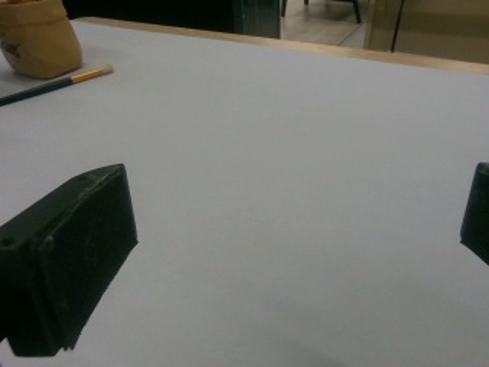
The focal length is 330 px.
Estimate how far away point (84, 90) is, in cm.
35.3
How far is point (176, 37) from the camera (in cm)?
49.3
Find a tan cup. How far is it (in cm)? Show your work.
Pixel: (32, 28)
Edge pixels: (1, 46), (66, 20)
Size in pixels = √((66 - 1)² + (46 - 20)²) = 70 px
Real size ≈ 7.6 cm
Distance = focal length × real size / size in pixels = 330 × 7.6 / 70 = 35.8 cm
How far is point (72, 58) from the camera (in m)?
0.384
